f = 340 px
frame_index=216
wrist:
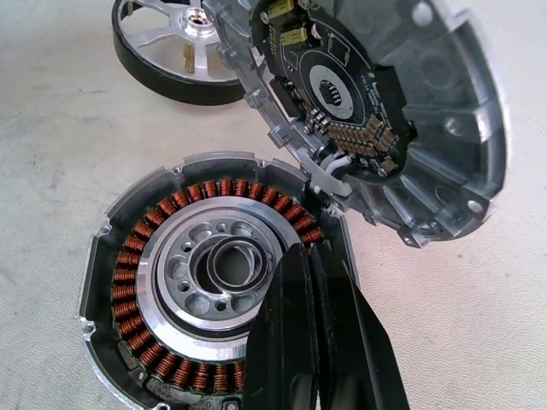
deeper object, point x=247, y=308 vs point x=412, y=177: point x=247, y=308
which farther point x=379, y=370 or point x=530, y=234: point x=530, y=234
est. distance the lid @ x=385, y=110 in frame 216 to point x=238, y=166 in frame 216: 7.4cm
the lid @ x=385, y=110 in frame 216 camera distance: 6.8cm
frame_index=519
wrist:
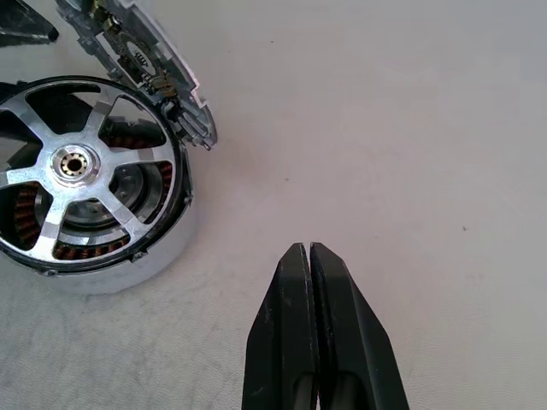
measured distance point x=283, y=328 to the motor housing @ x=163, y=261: 10.5cm
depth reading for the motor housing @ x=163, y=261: 15.8cm
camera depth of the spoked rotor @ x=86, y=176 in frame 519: 13.7cm
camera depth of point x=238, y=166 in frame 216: 13.3cm
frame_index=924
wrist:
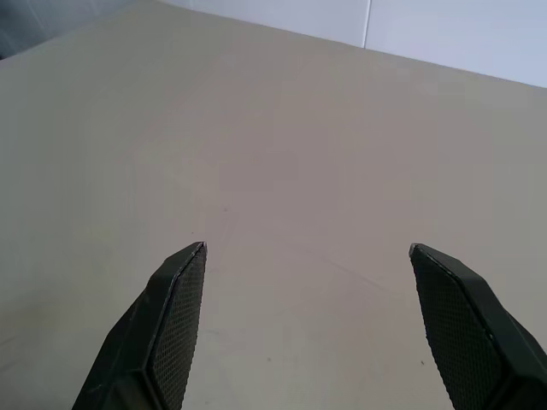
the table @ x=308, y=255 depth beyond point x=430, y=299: 20.0cm
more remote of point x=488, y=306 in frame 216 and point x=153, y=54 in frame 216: point x=153, y=54 in frame 216
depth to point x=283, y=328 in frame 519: 6.7cm
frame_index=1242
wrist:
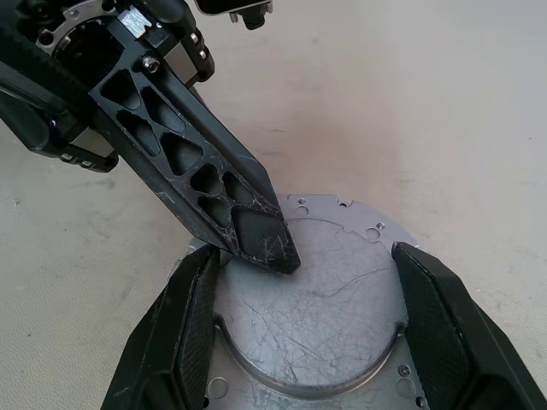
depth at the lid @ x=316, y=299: 9.5cm
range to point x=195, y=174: 9.3cm
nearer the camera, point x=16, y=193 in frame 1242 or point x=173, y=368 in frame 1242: point x=173, y=368 in frame 1242
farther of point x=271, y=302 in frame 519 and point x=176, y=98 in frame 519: point x=176, y=98 in frame 519
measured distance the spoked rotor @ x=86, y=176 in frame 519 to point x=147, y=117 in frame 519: 4.3cm
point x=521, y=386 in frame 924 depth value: 6.0cm
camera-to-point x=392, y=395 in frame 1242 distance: 8.0cm
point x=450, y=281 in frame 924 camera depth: 8.1cm
